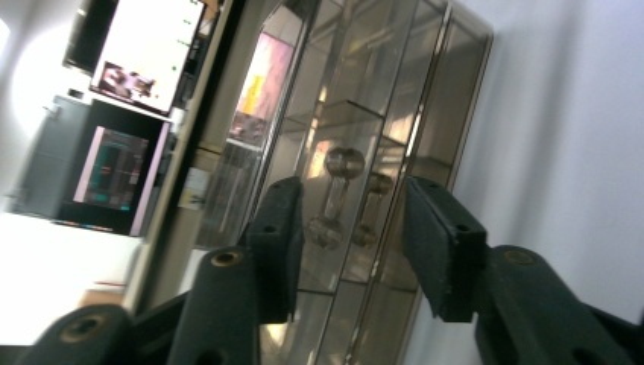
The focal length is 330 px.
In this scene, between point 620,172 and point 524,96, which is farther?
point 524,96

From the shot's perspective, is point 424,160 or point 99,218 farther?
point 99,218

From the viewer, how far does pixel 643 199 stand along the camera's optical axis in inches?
4.41

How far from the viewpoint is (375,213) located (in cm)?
16.0

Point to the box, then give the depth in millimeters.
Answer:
(365, 98), 157 millimeters

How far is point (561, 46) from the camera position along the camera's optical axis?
5.93 inches

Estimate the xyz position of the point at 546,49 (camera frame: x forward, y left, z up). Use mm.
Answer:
(156, -107, 64)

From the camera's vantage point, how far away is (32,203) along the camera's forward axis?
9.376 ft

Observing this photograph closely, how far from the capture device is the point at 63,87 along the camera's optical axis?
2.80 meters

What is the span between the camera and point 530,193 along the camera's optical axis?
0.473 ft

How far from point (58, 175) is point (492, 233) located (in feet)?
12.03

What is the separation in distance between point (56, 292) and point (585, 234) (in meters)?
3.89

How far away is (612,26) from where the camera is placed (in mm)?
135

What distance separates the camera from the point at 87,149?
4.790 feet

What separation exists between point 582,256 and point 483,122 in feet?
0.26

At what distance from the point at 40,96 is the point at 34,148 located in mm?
445

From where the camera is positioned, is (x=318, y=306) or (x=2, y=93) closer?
(x=318, y=306)

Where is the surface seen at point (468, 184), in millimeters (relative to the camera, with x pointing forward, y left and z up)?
(173, -77, -1)
